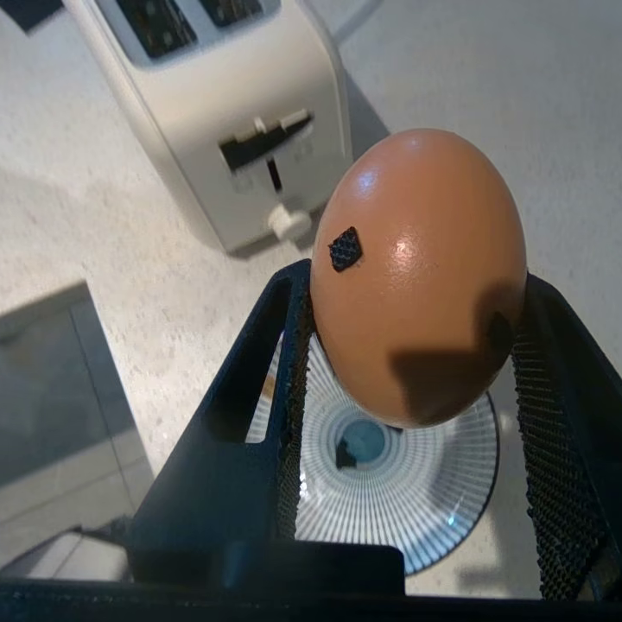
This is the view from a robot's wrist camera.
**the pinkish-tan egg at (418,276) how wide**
4.0 cm.

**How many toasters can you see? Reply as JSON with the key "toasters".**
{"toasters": 1}

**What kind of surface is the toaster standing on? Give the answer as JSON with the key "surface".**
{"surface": "light speckled countertop"}

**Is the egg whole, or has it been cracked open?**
The egg is whole, with no cracks to be seen in its shell.

